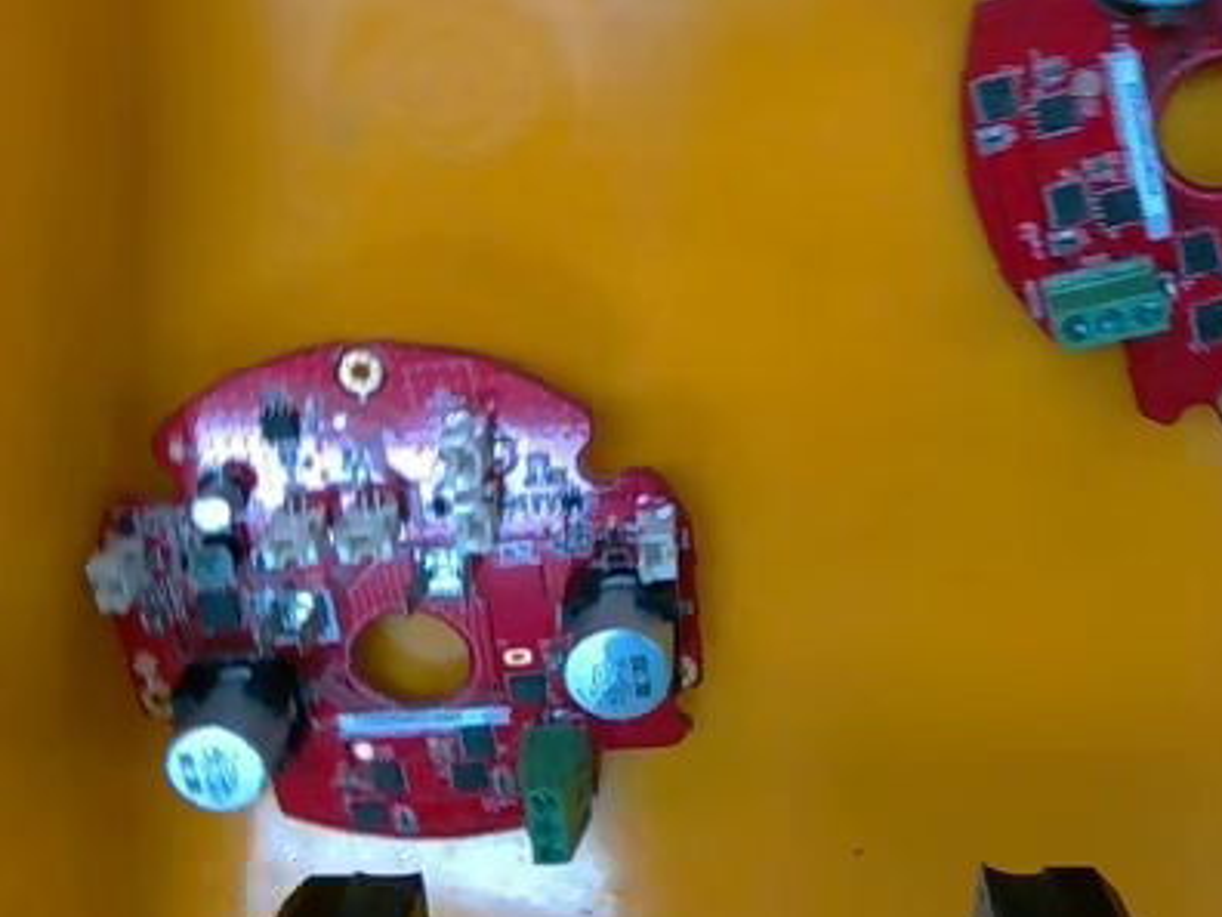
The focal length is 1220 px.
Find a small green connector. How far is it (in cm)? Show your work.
Pixel: (553, 770)
Edges: (555, 724), (555, 862)
Apparent span = 862 - 724 = 138 px
Physical span ≈ 2.1 cm
Depth = focal length × physical span / apparent span = 1220 × 2.1 / 138 = 18.6 cm
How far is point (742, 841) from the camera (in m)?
0.21
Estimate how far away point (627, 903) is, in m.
0.21
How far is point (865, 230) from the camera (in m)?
0.19
